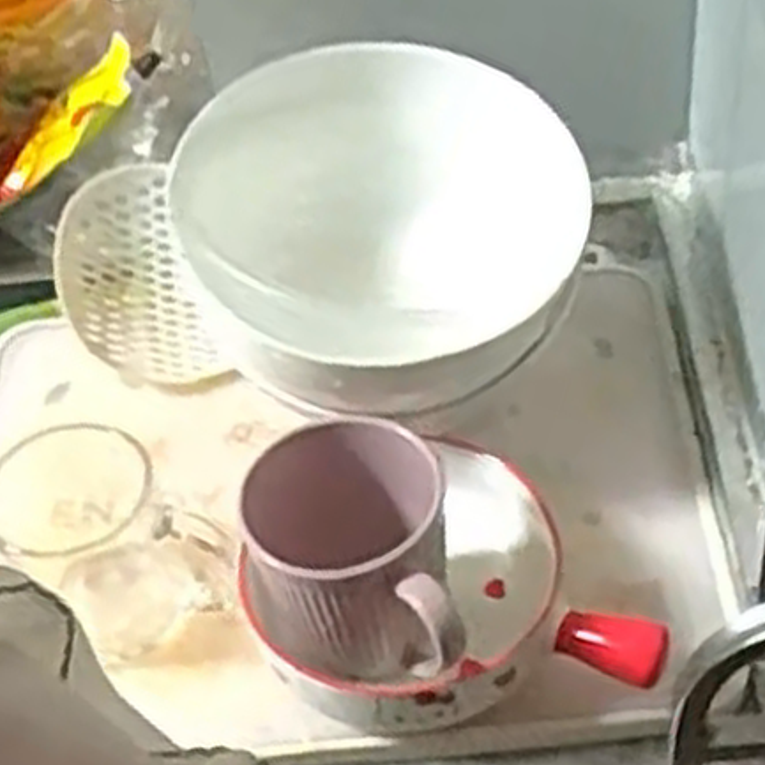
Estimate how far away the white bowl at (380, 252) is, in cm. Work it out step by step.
Endpoints: (171, 223), (592, 223)
Real size ~ 20.9 cm
Apparent size = 592 - 171 = 421 px
Focal length ~ 1380 px
Depth = focal length * real size / apparent size = 1380 * 20.9 / 421 = 68.5 cm
